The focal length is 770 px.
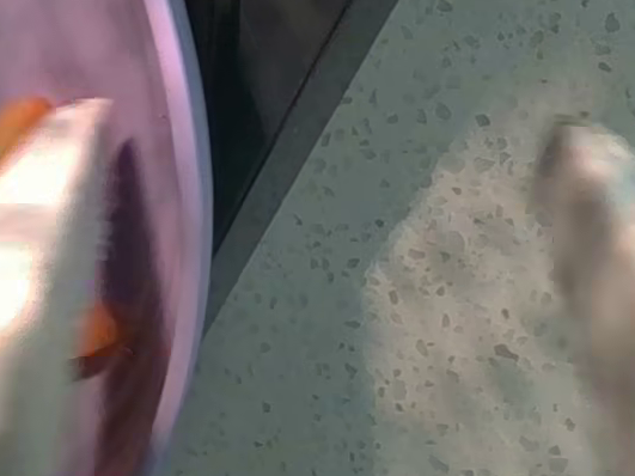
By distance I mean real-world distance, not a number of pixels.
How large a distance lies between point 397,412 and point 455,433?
0.01 m

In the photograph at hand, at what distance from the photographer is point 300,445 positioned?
219 mm

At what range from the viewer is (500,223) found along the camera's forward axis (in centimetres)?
18.1

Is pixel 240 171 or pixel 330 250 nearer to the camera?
pixel 240 171

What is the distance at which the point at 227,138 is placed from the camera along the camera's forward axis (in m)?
0.14

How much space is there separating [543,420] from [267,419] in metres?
0.07

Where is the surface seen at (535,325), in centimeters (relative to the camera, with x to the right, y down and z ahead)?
(5.0, 2.0, 18.6)

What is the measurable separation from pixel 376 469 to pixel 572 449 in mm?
50

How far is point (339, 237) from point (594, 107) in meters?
0.07

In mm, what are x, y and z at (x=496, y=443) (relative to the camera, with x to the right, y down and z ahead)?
(44, 50, 199)

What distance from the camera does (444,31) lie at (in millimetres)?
170

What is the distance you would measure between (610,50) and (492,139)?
1.19 inches

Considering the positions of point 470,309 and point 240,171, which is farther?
point 470,309

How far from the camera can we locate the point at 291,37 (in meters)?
0.13

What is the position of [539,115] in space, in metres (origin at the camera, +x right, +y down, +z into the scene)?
(0.048, -0.027, 0.170)

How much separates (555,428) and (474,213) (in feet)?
0.19

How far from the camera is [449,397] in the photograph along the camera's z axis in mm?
199

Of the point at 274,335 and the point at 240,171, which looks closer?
the point at 240,171

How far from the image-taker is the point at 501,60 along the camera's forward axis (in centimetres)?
16.8

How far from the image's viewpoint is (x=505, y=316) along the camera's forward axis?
0.615ft

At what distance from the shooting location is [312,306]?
0.668ft
